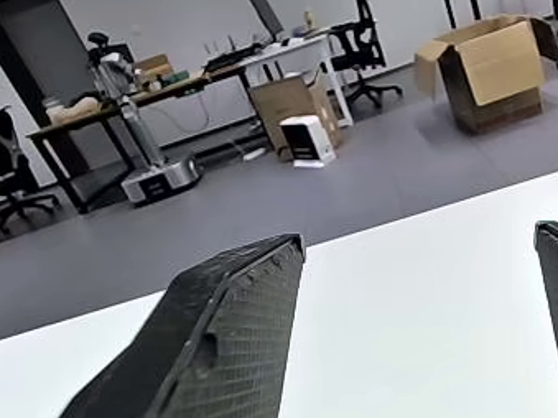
1. What's the z-distance of the surface at 544,191 from the camera?
41.7 centimeters.
2. Looking at this photo, would you say the surface at 293,277 is nearer to the camera than the surface at 254,412? Answer yes or no.
No.
3. If you stretched a string from the surface at 254,412 straight to the surface at 223,320, how long would it be?
1.8 centimeters.
4. How far would I have to move to get from the surface at 548,178 to the surface at 509,198 in a straight line?
4.9 centimeters.
5. Can you measure the surface at 544,191 to the surface at 293,277?
39.7 centimeters.
6. Identify whichever of the surface at 211,385 and the surface at 548,178 lies farther from the camera.
The surface at 548,178.
7. For the surface at 509,198 and the surface at 223,320, which is farther from the camera?
The surface at 509,198.
